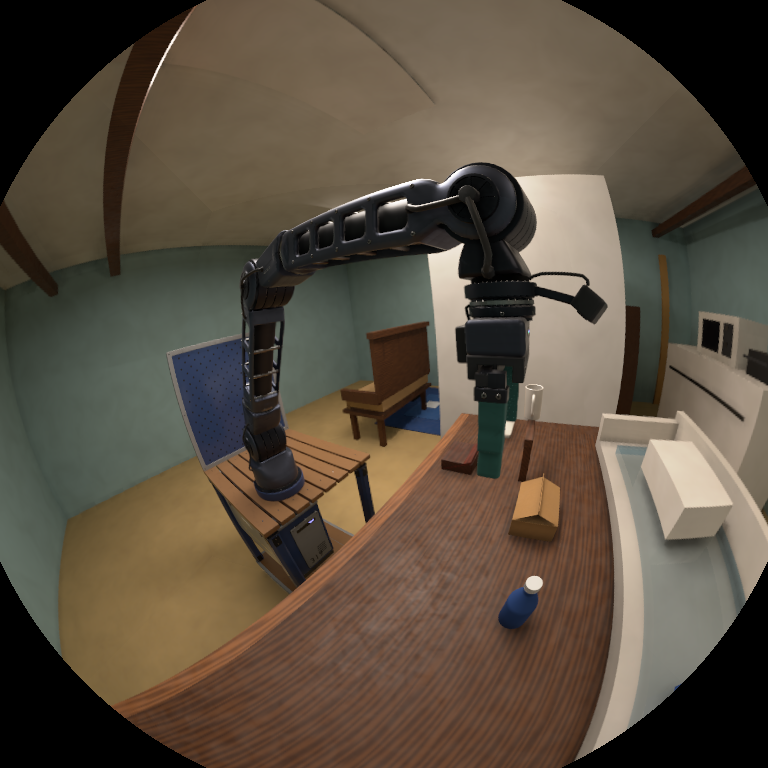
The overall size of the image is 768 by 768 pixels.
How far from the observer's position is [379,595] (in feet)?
1.575

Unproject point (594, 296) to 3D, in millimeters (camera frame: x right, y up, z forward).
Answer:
(159, 66, 139)

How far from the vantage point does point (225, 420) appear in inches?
41.99

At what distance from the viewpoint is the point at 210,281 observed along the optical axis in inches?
107.47

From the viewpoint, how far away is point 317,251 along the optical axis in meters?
0.309

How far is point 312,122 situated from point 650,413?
4887 mm

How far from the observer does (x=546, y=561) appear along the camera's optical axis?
46.8 centimetres

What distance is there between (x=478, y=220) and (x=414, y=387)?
117.66 inches

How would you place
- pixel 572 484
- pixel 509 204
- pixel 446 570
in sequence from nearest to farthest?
pixel 509 204
pixel 446 570
pixel 572 484

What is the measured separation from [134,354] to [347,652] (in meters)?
3.458

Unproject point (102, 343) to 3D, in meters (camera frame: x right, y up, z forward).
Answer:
(-3.222, 0.464, 1.593)

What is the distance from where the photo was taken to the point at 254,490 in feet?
2.764

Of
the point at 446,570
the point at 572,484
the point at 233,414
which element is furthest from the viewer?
the point at 233,414

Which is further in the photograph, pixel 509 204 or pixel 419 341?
pixel 419 341

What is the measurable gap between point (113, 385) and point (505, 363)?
3.606m

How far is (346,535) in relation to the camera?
1.377 metres

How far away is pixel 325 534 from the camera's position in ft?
2.930

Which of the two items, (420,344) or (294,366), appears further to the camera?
(294,366)

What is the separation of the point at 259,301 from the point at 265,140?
167.0cm

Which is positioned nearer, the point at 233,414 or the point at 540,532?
the point at 540,532

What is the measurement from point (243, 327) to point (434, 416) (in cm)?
297.0

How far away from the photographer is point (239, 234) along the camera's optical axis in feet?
8.523

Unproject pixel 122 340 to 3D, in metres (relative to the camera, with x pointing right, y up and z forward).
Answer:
(-3.063, 0.509, 1.822)
